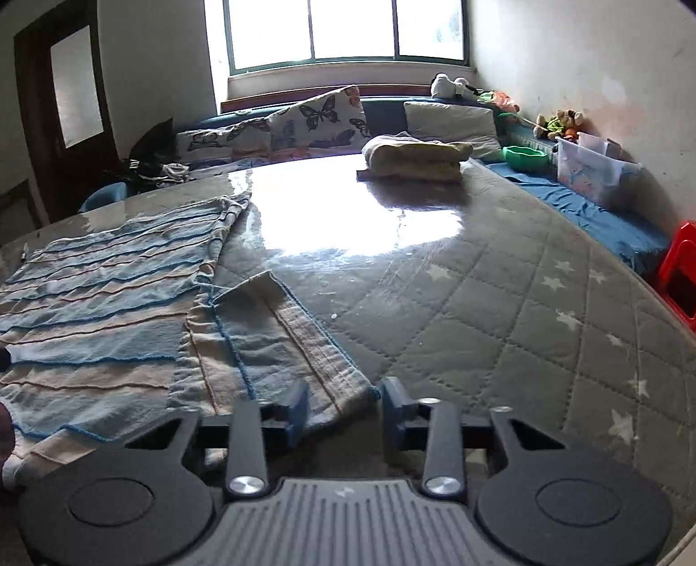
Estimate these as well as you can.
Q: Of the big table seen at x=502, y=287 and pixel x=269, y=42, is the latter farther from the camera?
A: yes
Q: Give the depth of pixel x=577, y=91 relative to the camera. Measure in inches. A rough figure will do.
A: That's 53 inches.
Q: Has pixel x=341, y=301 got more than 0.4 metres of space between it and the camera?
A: no
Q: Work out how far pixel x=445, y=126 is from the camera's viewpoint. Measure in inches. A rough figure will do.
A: 71 inches from the camera.
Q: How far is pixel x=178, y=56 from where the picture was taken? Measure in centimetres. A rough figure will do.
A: 156 centimetres from the camera.
